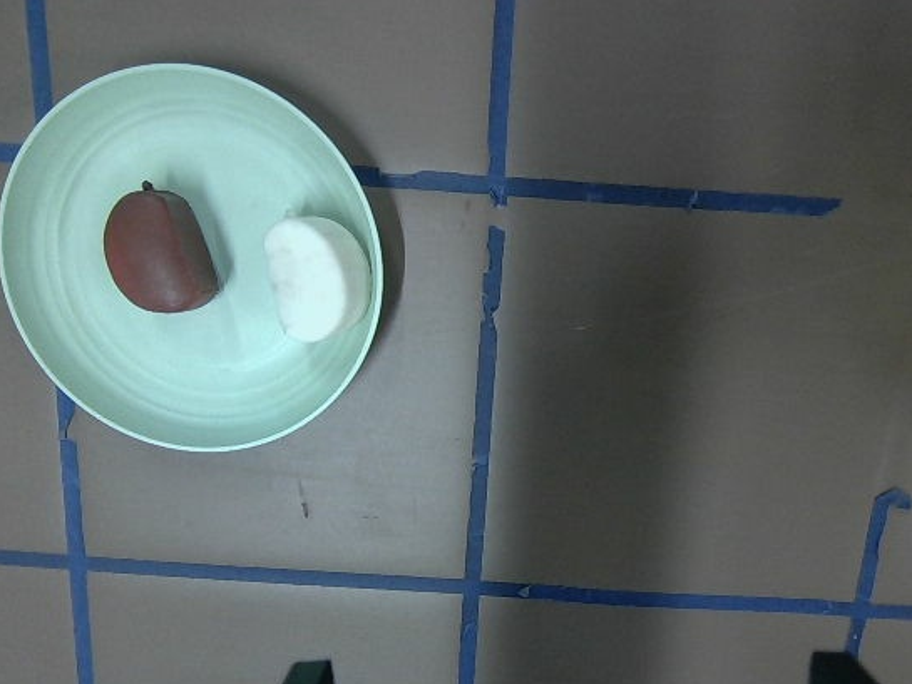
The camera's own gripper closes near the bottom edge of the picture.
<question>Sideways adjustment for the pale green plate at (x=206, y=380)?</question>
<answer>18.5 centimeters to the left</answer>
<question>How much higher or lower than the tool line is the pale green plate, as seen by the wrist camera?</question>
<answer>3.7 centimeters up</answer>
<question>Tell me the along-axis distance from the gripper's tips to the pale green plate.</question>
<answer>Approximately 28.6 centimeters</answer>
